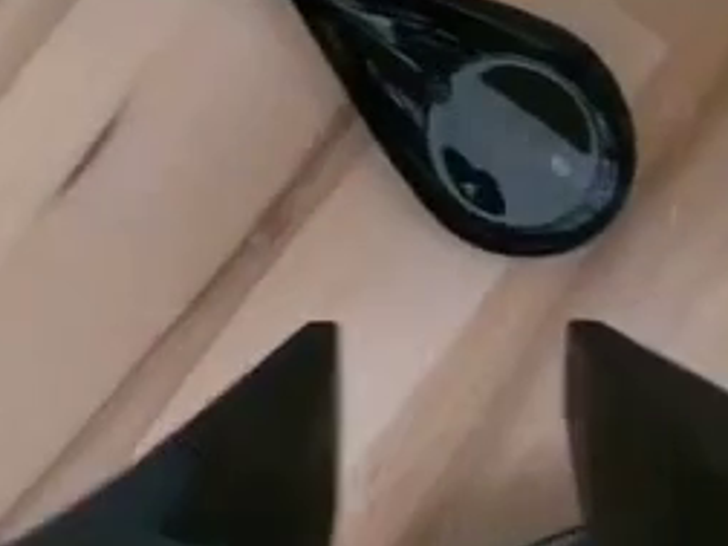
Relative to the camera, is the surface at (203, 21) nearer than the surface at (671, 414)? Write 1 for yes and 0 for no. Answer: 0
Estimate the real-world distance between the surface at (122, 446) and the surface at (105, 67). Answer in a sentence. Answer: I'd say 8.5 centimetres.
In this picture, how far from the camera is the surface at (377, 541)? Tell me briefly. Answer: Somewhere near 22.7 centimetres.
What's the depth of the surface at (44, 489) in this frame? Answer in a sentence. Answer: That's 21.5 centimetres.
What is the distance between the camera and the surface at (654, 252)? Tell me briefly. Answer: 22.4 centimetres.
If I'm looking through this camera, how far away is the surface at (122, 446)? Tell me briefly. Answer: Maybe 21.6 centimetres.
please estimate depth for the surface at (105, 67)
Answer in a sentence. Answer: Its depth is about 20.2 centimetres.
The surface at (654, 252) to the surface at (377, 541), how far? Tell me briefly. Answer: roughly 9.6 centimetres
